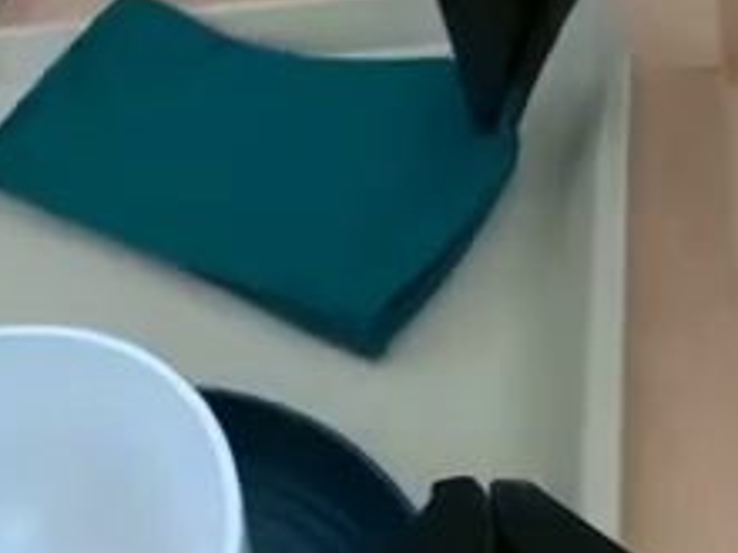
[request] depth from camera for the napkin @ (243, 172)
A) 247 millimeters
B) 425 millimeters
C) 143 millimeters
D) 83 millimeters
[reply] B
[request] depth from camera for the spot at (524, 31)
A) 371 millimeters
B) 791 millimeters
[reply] A
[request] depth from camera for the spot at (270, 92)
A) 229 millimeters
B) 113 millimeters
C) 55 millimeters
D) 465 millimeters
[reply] D
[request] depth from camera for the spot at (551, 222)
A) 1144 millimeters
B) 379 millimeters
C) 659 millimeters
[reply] B
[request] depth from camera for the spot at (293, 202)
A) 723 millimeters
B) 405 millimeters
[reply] B
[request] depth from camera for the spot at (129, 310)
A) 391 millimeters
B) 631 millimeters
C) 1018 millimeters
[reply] A
